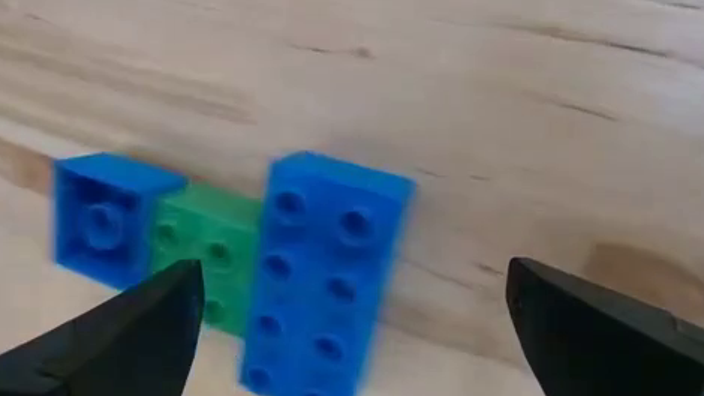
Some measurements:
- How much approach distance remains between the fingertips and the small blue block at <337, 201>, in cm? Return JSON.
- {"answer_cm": 0.6}
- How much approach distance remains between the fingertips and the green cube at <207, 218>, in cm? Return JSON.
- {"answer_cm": 2.0}
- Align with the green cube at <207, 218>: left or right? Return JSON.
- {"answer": "left"}
